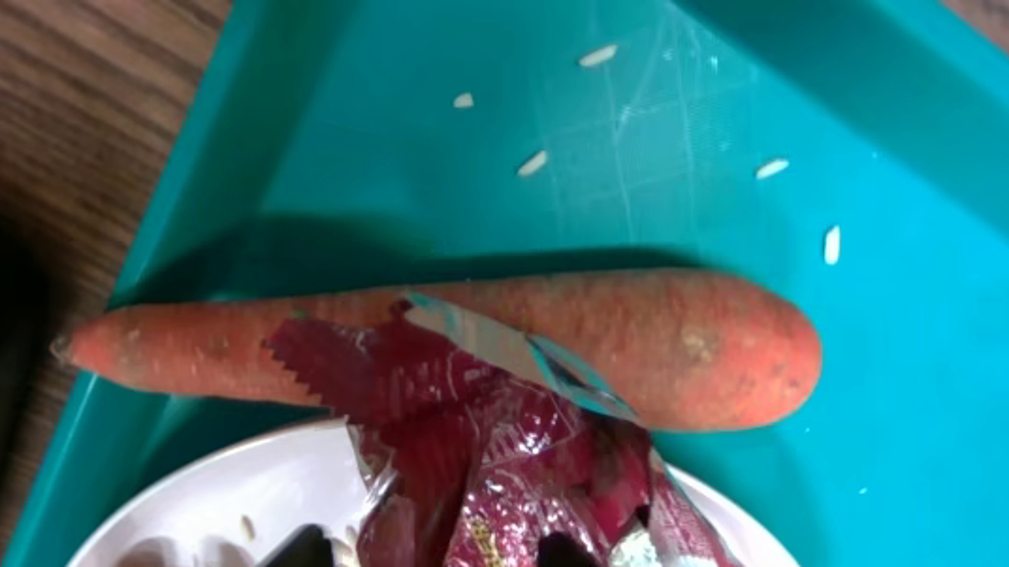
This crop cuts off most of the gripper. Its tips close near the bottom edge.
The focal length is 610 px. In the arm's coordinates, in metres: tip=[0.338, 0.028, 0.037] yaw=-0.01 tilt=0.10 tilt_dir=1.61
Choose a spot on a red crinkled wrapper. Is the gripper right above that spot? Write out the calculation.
Red crinkled wrapper: at (507, 468)
Going straight down, the gripper lands at: (430, 557)
Offset right in the picture ≈ 0.010 m
Offset up in the picture ≈ 0.020 m
Picture right, in the arm's axes = (cos(yaw), sin(yaw)) = (cos(-0.01), sin(-0.01)) = (1.000, -0.010)
Picture up, in the arm's axes = (-sin(yaw), cos(yaw)) = (0.010, 1.000)
Move = offset right · picture right + offset up · picture up = 0.010 · (1.000, -0.010) + 0.020 · (0.010, 1.000) = (0.010, 0.020) m
Goal = tip + move = (0.338, 0.028) + (0.010, 0.020) = (0.348, 0.048) m
Length of the move = √(0.010² + 0.020²) = 0.022 m
Lined up (within 0.02 m)? 0.022 ≥ 0.02, so no
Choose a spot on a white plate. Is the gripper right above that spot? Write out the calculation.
White plate: at (281, 479)
Going straight down, the gripper lands at: (430, 557)
Offset right in the picture ≈ -0.032 m
Offset up in the picture ≈ -0.007 m, after correcting for the viewing angle (in raw pixels, the point is above the landing spot)
Picture right, in the arm's axes = (cos(yaw), sin(yaw)) = (cos(-0.01), sin(-0.01)) = (1.000, -0.010)
Picture up, in the arm's axes = (-sin(yaw), cos(yaw)) = (0.010, 1.000)
Move = offset right · picture right + offset up · picture up = -0.032 · (1.000, -0.010) + (-0.007) · (0.010, 1.000) = (-0.032, -0.007) m
Goal = tip + move = (0.338, 0.028) + (-0.032, -0.007) = (0.306, 0.021) m
Length of the move = √((-0.032)² + (-0.007)²) = 0.033 m
Lined up (within 0.02 m)? 0.033 ≥ 0.02, so no
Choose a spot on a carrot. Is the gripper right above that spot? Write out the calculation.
Carrot: at (701, 345)
Going straight down, the gripper lands at: (430, 557)
Offset right in the picture ≈ 0.043 m
Offset up in the picture ≈ 0.030 m
Picture right, in the arm's axes = (cos(yaw), sin(yaw)) = (cos(-0.01), sin(-0.01)) = (1.000, -0.010)
Picture up, in the arm's axes = (-sin(yaw), cos(yaw)) = (0.010, 1.000)
Move = offset right · picture right + offset up · picture up = 0.043 · (1.000, -0.010) + 0.030 · (0.010, 1.000) = (0.043, 0.030) m
Goal = tip + move = (0.338, 0.028) + (0.043, 0.030) = (0.381, 0.058) m
Length of the move = √(0.043² + 0.030²) = 0.052 m
Lined up (within 0.02 m)? 0.052 ≥ 0.02, so no
